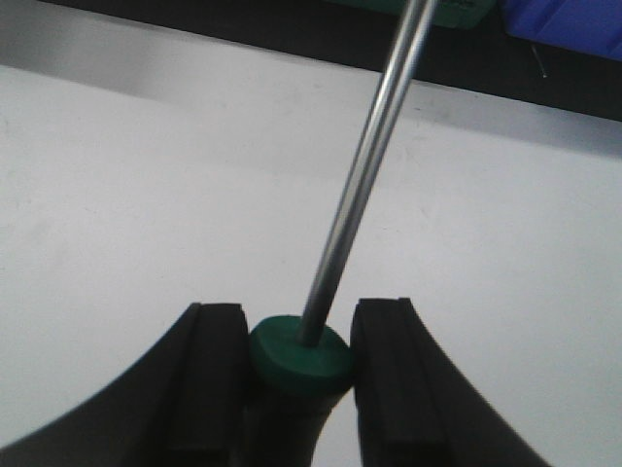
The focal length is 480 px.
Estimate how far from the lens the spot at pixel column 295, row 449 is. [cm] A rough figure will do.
10 cm
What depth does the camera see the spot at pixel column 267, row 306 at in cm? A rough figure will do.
39 cm
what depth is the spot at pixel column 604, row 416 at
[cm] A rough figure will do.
41 cm
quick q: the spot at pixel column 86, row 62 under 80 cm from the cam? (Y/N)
Y
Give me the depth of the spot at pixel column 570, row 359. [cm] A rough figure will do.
43 cm
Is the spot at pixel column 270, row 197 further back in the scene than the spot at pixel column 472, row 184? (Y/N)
N
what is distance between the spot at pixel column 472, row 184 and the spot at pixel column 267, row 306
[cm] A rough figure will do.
26 cm
